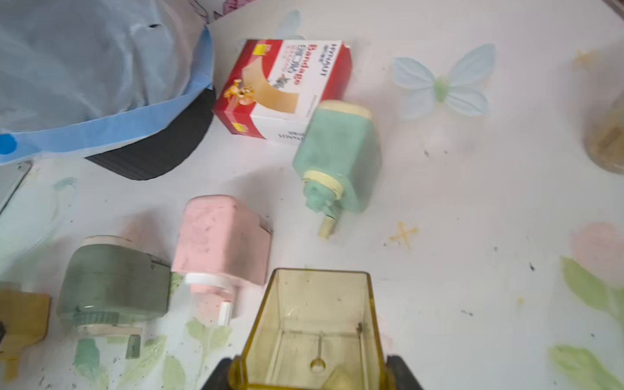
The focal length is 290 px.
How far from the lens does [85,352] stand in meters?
0.321

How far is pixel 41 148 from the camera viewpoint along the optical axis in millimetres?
288

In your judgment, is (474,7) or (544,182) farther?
(474,7)

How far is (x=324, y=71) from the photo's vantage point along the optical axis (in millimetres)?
309

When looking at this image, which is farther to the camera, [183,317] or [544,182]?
[183,317]

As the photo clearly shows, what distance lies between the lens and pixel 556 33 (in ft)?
0.970

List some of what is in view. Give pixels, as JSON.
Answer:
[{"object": "yellow see-through tray", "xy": [309, 318]}]

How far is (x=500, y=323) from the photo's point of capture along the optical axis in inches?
8.72

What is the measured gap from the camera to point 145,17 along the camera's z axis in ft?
0.824

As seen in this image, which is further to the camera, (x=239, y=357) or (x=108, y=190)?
(x=108, y=190)

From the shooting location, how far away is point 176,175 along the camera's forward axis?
37.8 centimetres

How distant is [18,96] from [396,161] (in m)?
0.331

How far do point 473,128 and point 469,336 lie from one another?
17.5 centimetres

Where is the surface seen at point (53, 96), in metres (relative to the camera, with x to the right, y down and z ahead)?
(-0.220, -0.078, 0.249)

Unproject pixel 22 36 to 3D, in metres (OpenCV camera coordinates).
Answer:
(-0.205, -0.104, 0.207)

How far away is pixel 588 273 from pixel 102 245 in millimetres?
399

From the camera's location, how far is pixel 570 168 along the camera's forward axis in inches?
9.73

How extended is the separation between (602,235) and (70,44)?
43.1cm
